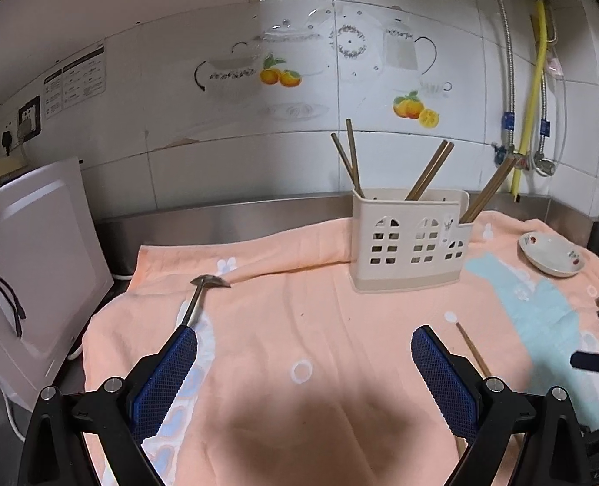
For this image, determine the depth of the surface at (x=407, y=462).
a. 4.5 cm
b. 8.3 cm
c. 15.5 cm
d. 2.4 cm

c

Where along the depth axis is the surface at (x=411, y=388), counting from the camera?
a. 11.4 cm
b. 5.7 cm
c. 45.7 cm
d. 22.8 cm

d

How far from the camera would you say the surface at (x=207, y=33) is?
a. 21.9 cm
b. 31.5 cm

b

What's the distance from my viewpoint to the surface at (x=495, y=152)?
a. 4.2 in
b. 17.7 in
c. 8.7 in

b

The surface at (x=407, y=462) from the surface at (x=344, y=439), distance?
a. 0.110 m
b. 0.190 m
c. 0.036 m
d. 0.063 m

d

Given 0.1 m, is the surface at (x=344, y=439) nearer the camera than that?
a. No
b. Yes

a

